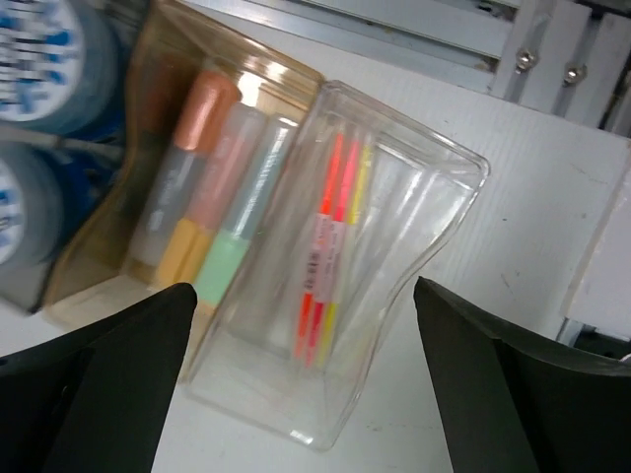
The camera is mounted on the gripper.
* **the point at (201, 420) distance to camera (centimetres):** 26.7
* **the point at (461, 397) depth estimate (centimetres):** 10.4
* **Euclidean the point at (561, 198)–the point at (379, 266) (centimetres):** 11.5
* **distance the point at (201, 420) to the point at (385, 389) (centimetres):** 12.7
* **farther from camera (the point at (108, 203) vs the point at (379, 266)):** point at (379, 266)
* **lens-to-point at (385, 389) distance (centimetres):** 25.5
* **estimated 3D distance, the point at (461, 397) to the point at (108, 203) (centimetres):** 18.0
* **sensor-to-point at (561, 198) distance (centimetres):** 23.0
